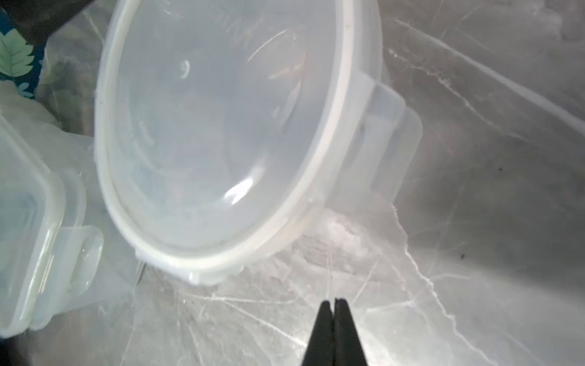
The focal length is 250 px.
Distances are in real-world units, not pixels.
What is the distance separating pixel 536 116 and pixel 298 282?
166 millimetres

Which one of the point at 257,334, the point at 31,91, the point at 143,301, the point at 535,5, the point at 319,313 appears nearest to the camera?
the point at 319,313

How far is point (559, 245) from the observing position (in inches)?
4.04

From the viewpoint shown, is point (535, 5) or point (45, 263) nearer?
point (535, 5)

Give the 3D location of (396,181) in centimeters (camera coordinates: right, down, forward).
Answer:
(6.4, -0.1, 14.5)

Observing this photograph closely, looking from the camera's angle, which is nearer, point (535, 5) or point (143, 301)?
point (535, 5)

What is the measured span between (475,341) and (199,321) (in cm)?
20.1

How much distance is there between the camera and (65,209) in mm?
194

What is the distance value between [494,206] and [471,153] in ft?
0.09

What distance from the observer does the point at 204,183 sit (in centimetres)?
12.8

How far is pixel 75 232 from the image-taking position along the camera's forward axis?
0.20 metres

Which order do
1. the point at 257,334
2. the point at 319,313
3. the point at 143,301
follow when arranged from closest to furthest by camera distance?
the point at 319,313
the point at 257,334
the point at 143,301

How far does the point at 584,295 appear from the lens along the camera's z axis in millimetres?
97

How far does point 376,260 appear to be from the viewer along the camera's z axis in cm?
14.9

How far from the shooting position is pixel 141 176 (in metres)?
0.14

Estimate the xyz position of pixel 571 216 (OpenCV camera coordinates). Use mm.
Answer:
(131, 15, 101)

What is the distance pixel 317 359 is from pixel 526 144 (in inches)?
5.30

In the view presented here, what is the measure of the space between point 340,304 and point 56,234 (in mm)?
204

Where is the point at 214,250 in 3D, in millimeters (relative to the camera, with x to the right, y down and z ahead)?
(-31, 25, 108)

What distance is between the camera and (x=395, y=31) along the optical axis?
150 mm

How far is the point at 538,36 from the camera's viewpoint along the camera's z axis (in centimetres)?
11.0

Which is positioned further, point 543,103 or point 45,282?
point 45,282

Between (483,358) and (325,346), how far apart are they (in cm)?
10.4
